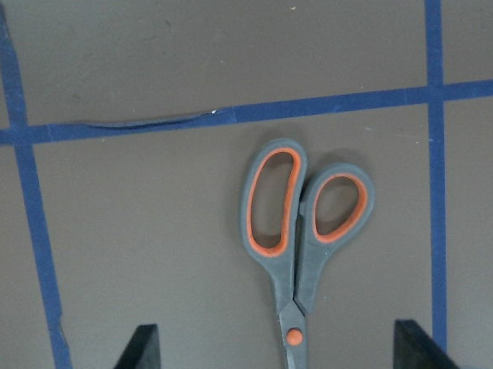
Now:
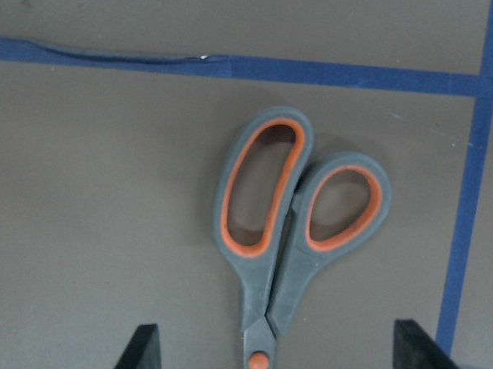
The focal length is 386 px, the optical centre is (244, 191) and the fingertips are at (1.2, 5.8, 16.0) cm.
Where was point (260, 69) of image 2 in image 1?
[257, 112]
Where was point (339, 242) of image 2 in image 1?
[340, 233]
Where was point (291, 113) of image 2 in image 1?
[286, 143]
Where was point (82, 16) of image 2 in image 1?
[118, 98]
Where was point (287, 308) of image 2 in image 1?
[309, 291]
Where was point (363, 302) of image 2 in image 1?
[368, 277]
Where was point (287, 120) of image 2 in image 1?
[284, 148]
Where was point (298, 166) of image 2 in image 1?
[299, 181]
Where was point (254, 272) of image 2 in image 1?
[279, 267]
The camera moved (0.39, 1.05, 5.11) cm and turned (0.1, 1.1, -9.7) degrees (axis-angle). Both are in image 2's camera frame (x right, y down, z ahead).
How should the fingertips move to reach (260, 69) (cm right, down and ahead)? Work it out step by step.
In image 1: (257, 112)
Lens distortion: small
Without the rotation = (257, 112) rotated by (-0.1, -1.1, 9.7) degrees = (263, 115)
Shift in y = 115 - 69 = 46 px
Pixels from centre = 115 - 191 = -76 px
Depth = (focal length × move down - pixels from centre × move ahead) / shift = (386 × 1.05 - (-76) × 5.11) / 46 = (405.3 - (-388.36)) / 46 = 793.66 / 46 = 17.3 cm
Right of the camera = (x - centre x) × depth / focal length = (260 - 244) × 17.3 / 386 = 0.7 cm
Down from the camera = (y - centre y) × depth / focal length = (69 - 191) × 17.3 / 386 = -5.5 cm
From the fingertips = (right, down, depth) - fingertips = (0.7, -5.5, 17.3) - (1.2, 5.8, 16.0) = (-0.5, -11.3, 1.3) cm
Is that point where the fingertips would close? no
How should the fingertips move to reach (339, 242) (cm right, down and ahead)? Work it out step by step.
In image 1: (340, 233)
Lens distortion: small
Without the rotation = (340, 233) rotated by (-0.1, -1.1, 9.7) degrees = (324, 248)
Shift in x = 324 - 339 = -15 px
Pixels from centre = 324 - 244 = 80 px
Depth = (focal length × move right - pixels from centre × move ahead) / shift = (386 × 0.39 - 80 × 5.11) / (-15) = (150.54 - 408.8) / (-15) = -258.26 / (-15) = 17.2 cm
Right of the camera = (x - centre x) × depth / focal length = (339 - 244) × 17.2 / 386 = 4.2 cm
Down from the camera = (y - centre y) × depth / focal length = (242 - 191) × 17.2 / 386 = 2.3 cm
From the fingertips = (right, down, depth) - fingertips = (4.2, 2.3, 17.2) - (1.2, 5.8, 16.0) = (3.0, -3.5, 1.2) cm
Is that point where the fingertips would close? no
